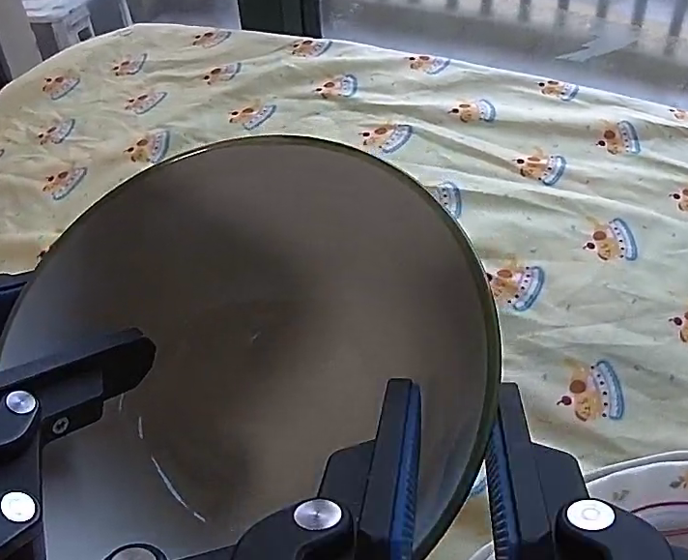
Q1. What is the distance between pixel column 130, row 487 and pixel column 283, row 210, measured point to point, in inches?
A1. 3.4 in

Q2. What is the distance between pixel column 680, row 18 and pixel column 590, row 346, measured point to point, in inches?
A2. 17.3 in

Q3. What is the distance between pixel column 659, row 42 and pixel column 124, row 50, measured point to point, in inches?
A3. 22.2 in

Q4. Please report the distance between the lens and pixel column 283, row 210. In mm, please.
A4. 158 mm

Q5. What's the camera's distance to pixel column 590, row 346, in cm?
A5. 29.0 cm

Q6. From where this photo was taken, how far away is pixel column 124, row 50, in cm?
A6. 54.4 cm

